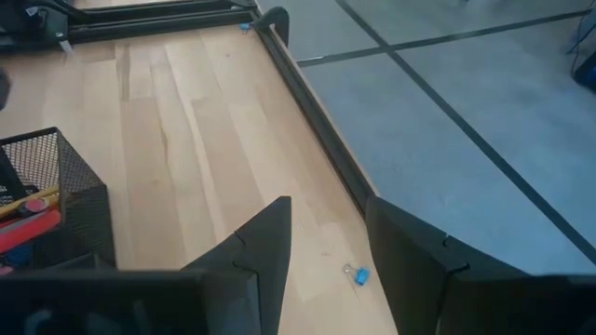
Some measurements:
For the jaws to reach the small blue clip seen at (357, 274), they need to travel 50 mm right, 154 mm down and 151 mm forward.
Looking down the gripper's axis, the fingertips are behind the black frame rail seen at (310, 106) by 338 mm.
